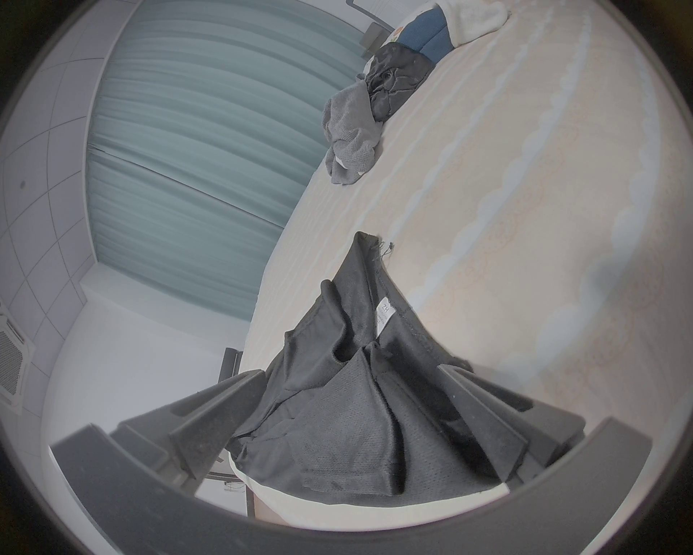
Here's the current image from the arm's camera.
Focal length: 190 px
Operator: The spot at (385, 362) and the spot at (277, 292): which is further from the camera?
Robot: the spot at (277, 292)
Operator: In this picture, how far from the camera is the spot at (484, 357) (centimeters)?
Robot: 7.5 cm
Operator: Which one's further back, the spot at (234, 128) or the spot at (434, 146)?
Robot: the spot at (234, 128)
Operator: whats closer to the camera the spot at (461, 263) or the spot at (331, 240)
Robot: the spot at (461, 263)
Operator: how far is it the spot at (234, 128) to the spot at (277, 292)
Answer in centimeters.
Robot: 133.5 cm
